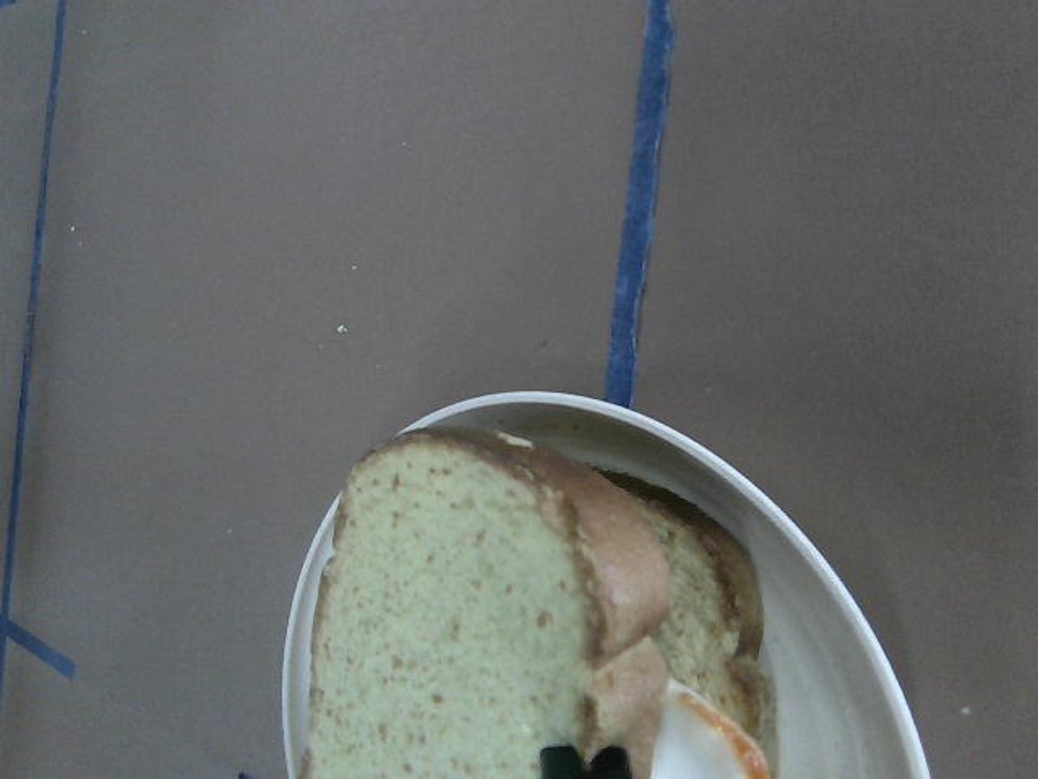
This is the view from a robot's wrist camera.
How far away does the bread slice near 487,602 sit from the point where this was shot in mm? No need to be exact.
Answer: Around 156 mm.
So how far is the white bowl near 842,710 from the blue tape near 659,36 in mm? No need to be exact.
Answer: Around 191 mm.
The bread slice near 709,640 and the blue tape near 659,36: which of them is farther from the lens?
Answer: The blue tape.
